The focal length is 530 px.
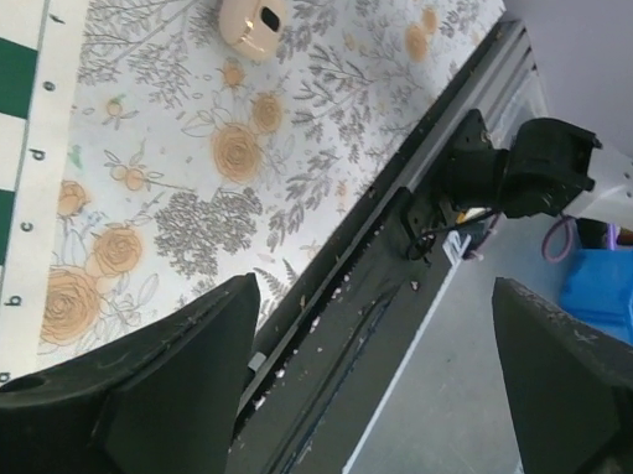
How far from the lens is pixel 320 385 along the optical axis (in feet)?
1.458

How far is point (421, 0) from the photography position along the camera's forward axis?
0.540 metres

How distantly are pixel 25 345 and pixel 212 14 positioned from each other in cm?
23.1

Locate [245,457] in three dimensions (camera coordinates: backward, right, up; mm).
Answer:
(-391, -49, -156)

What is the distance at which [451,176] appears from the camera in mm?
550

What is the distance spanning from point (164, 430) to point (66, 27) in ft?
0.903

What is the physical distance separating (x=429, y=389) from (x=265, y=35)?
1.274ft

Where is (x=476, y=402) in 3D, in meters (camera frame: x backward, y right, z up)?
(-0.637, 0.196, -0.203)

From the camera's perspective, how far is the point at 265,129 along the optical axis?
0.398m

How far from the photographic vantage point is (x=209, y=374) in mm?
112

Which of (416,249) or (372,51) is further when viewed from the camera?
(416,249)

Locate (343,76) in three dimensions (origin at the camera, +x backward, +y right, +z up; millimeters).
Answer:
(-457, 25, 140)

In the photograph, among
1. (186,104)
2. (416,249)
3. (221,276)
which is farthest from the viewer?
(416,249)

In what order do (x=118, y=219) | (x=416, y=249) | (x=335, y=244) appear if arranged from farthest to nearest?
(x=416, y=249) → (x=335, y=244) → (x=118, y=219)

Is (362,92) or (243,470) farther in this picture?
(362,92)

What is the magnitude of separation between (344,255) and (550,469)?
377 millimetres

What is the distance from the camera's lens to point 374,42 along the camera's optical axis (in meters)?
0.486

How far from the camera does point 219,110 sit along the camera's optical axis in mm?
370

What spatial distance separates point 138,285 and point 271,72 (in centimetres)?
18.1

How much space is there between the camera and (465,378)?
0.615m

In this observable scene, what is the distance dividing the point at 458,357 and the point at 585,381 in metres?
0.554

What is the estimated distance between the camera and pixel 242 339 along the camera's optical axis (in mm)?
137
